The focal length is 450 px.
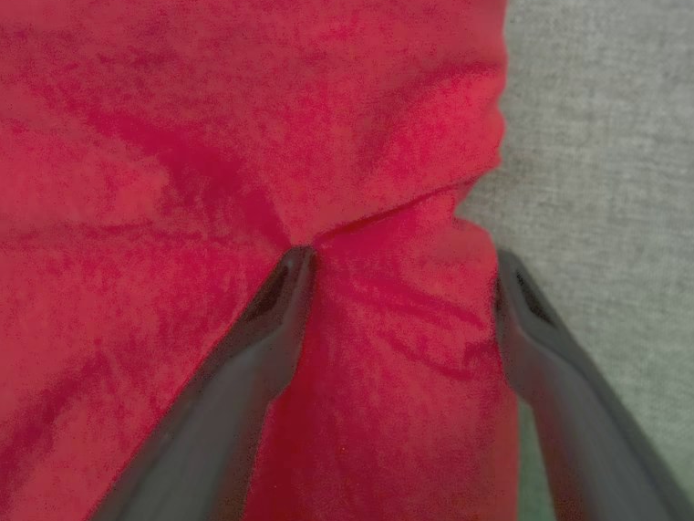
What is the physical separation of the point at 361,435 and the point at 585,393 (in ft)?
0.149

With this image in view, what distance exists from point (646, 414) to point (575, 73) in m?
0.072

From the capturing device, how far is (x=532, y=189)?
0.293ft

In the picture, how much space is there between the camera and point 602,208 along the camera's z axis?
0.085m

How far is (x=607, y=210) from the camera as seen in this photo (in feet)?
0.278

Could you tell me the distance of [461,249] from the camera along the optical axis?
0.305ft

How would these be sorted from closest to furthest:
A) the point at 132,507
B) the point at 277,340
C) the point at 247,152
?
the point at 132,507, the point at 277,340, the point at 247,152

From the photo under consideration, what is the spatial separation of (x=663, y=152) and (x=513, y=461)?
0.070 meters

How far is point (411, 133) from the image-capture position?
0.098m

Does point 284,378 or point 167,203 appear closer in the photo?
point 284,378

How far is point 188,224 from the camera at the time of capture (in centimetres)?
11.2

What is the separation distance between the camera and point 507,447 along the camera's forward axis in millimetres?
86

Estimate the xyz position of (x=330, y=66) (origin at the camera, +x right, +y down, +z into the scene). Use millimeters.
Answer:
(-4, -44, 99)

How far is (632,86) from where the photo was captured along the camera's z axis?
0.086m

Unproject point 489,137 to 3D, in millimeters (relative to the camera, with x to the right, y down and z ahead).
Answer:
(31, -27, 93)

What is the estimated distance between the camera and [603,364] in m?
0.083

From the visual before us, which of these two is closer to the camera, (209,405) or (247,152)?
(209,405)

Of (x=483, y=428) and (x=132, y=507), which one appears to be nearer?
(x=132, y=507)

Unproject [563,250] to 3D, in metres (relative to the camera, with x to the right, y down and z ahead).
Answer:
(0.044, -0.002, 0.087)

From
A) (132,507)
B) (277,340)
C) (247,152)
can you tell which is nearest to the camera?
(132,507)
